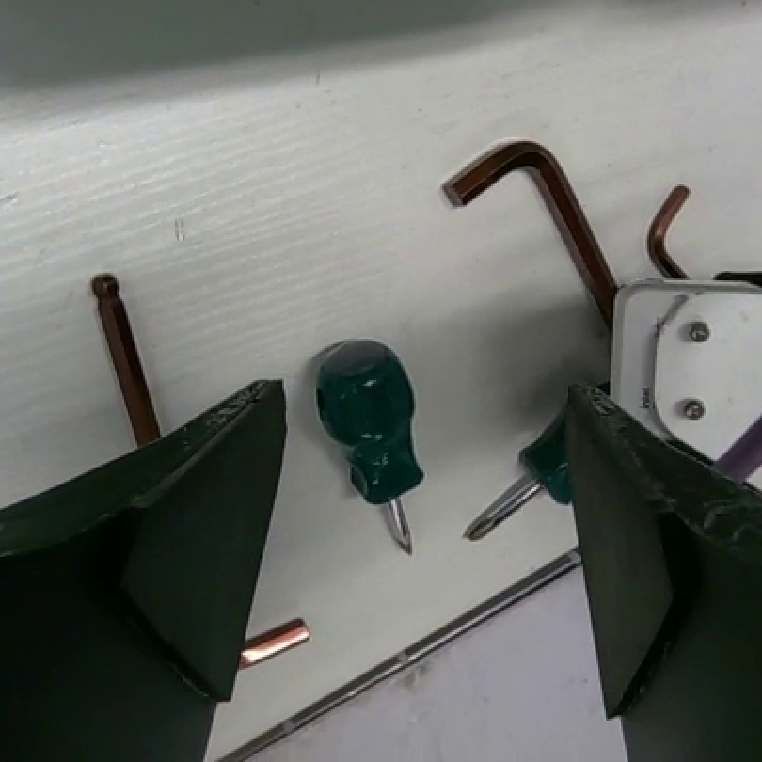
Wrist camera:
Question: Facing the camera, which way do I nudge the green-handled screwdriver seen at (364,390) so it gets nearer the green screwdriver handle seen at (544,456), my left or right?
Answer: left

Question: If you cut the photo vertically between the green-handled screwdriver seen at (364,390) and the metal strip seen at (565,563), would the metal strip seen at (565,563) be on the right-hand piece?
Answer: yes

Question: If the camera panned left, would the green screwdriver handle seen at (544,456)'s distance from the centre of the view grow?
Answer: yes

